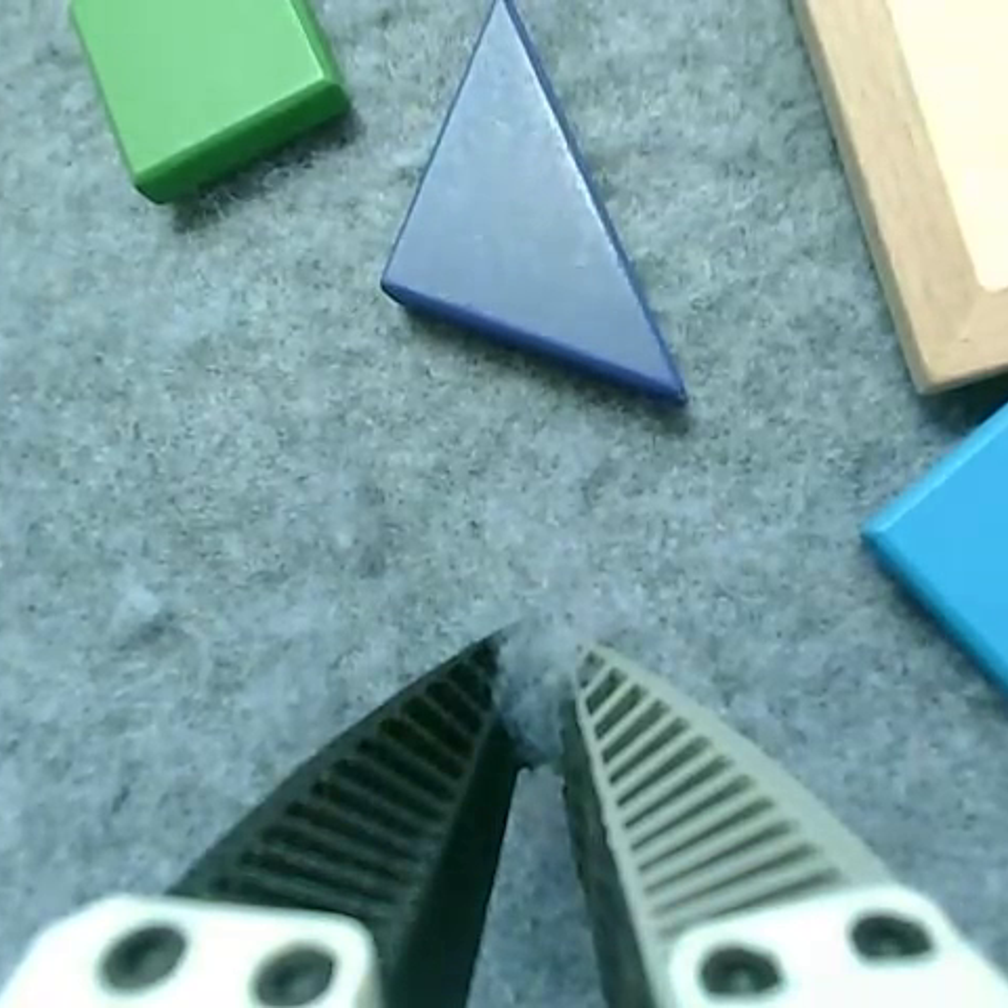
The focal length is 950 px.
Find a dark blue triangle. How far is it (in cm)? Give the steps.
Pixel: (523, 234)
Endpoints: (387, 292), (597, 198)
Size in the image = sqrt((597 - 387)^2 + (292 - 198)^2) = 230 px
True size: about 3.2 cm
Distance = focal length * true size / size in the image = 950 * 3.2 / 230 = 13.2 cm
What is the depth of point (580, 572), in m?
0.134
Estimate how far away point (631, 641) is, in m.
0.132
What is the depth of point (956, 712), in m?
0.124
